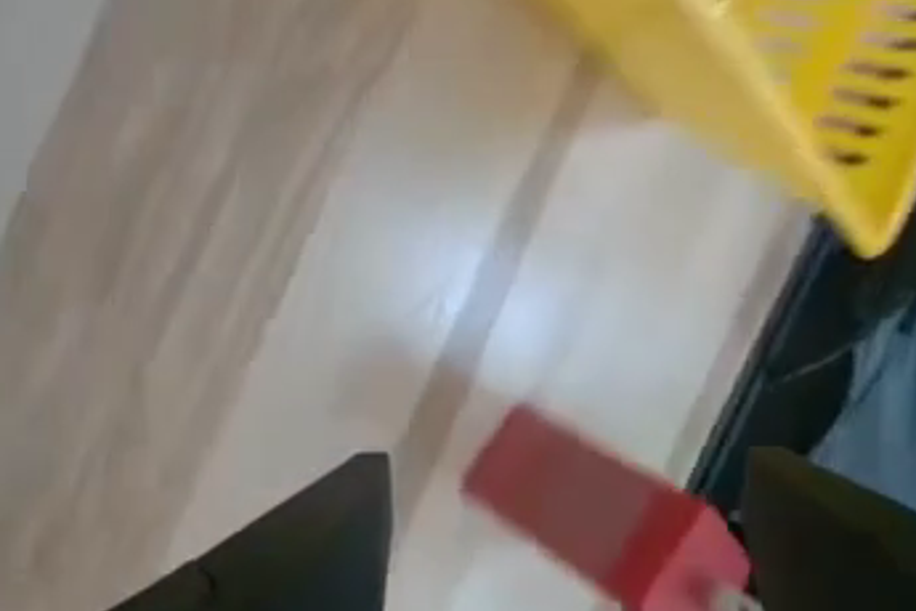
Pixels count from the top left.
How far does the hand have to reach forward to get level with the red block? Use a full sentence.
Along the gripper's pointing direction, the red block lies ahead of the fingertips by 6.0 centimetres.

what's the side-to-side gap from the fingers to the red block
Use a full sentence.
The horizontal offset in the image from the tool tip to the red block is 2.0 centimetres to the right.

